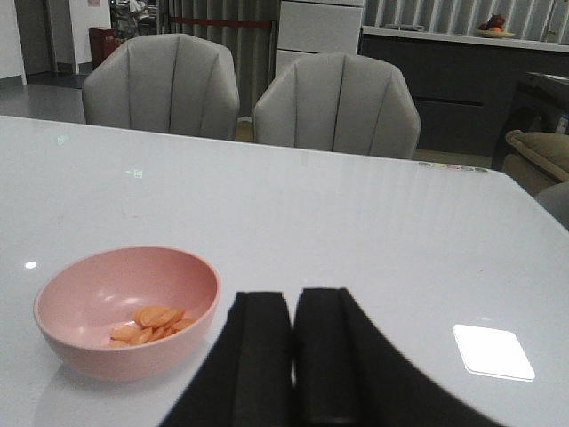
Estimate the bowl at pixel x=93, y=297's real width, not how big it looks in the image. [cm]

Around 12.3 cm across.

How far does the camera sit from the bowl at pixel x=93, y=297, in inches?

Around 14.5 in.

